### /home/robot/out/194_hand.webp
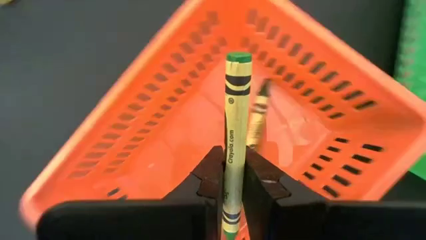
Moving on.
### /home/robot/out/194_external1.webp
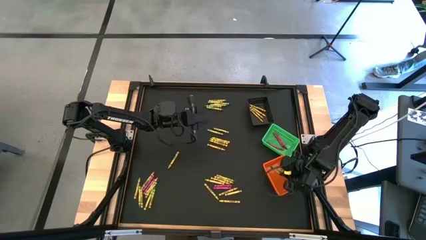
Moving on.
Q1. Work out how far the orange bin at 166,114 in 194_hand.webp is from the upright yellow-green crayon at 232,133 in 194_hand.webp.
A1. 7.4 centimetres

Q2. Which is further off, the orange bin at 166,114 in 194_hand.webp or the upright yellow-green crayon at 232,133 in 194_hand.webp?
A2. the orange bin

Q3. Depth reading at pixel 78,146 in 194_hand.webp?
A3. 10.3 centimetres

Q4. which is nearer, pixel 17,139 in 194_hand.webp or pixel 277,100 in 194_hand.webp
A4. pixel 277,100 in 194_hand.webp

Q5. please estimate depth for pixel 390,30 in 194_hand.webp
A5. 13.7 centimetres

